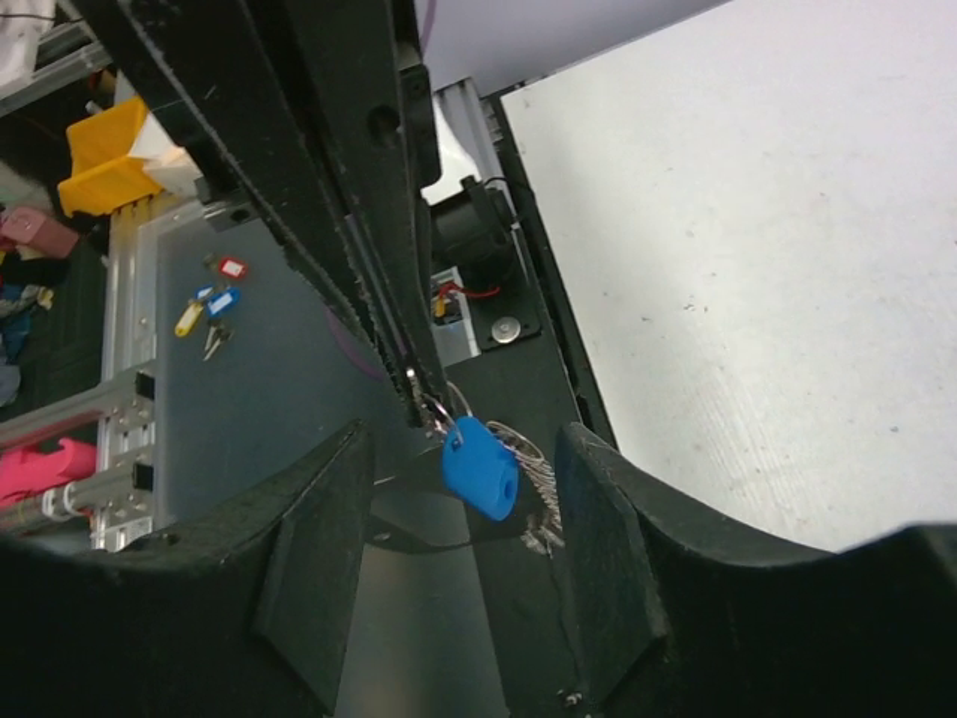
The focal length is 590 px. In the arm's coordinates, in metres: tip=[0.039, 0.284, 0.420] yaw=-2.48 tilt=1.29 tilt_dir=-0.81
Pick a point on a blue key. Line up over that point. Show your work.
Blue key: at (480, 470)
Where the gripper would land: (507, 468)
Offset right in the picture ≈ -0.007 m
Offset up in the picture ≈ -0.002 m
Picture right, in the arm's axes = (cos(yaw), sin(yaw)) = (cos(-2.48), sin(-2.48)) = (-0.789, -0.614)
Picture up, in the arm's axes = (-sin(yaw), cos(yaw)) = (0.614, -0.789)
Move = offset right * picture right + offset up * picture up = -0.007 * (-0.789, -0.614) + (-0.002) * (0.614, -0.789) = (0.004, 0.006) m
Target = tip + move = (0.039, 0.284) + (0.004, 0.006) = (0.043, 0.290) m
Distance to move = sqrt(0.004^2 + 0.006^2) = 0.007 m
Already lined up (within 0.02 m)? 0.007 < 0.02, so yes
